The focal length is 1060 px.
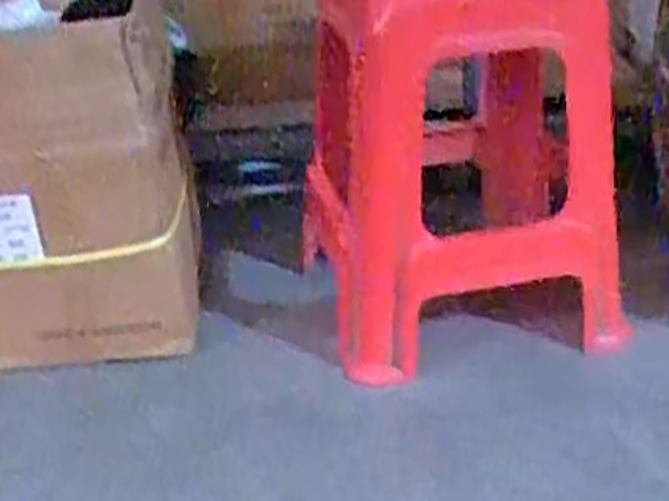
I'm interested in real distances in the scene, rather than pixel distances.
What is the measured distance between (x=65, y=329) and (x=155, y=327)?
139 millimetres

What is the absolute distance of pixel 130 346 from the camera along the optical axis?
5.537 ft

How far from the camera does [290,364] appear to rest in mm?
1607

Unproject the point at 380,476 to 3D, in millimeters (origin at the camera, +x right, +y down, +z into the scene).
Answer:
(50, 246, 1152)

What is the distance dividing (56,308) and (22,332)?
76 mm

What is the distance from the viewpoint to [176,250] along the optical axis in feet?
5.272

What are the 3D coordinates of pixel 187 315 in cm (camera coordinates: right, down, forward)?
(-23.4, 10.3, 168.7)

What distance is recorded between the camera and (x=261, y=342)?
1.687 metres

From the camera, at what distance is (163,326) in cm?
168.3

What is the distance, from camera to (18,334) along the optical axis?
65.40 inches

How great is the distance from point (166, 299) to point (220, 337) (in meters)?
0.120

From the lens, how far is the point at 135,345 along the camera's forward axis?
1.683 meters

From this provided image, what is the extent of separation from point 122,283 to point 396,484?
64.4 cm

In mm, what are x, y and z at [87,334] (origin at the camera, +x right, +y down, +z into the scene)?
(-386, 131, 1656)

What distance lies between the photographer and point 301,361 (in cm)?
160.7

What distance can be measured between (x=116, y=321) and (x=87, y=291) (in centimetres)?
7.7

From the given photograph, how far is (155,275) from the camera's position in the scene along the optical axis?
1635 mm

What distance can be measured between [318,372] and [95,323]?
35.7 cm
